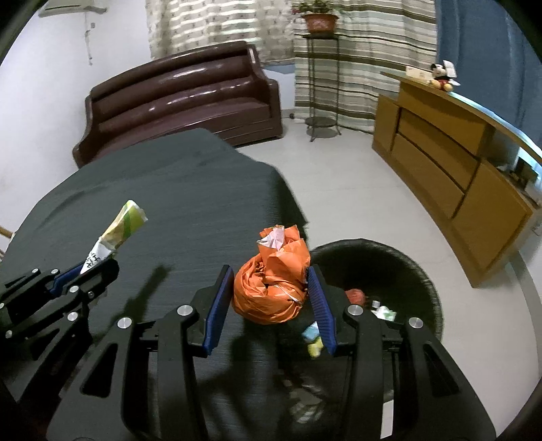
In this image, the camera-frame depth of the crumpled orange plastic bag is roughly 4 inches.
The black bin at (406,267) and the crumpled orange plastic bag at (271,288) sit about 11 inches from each other.
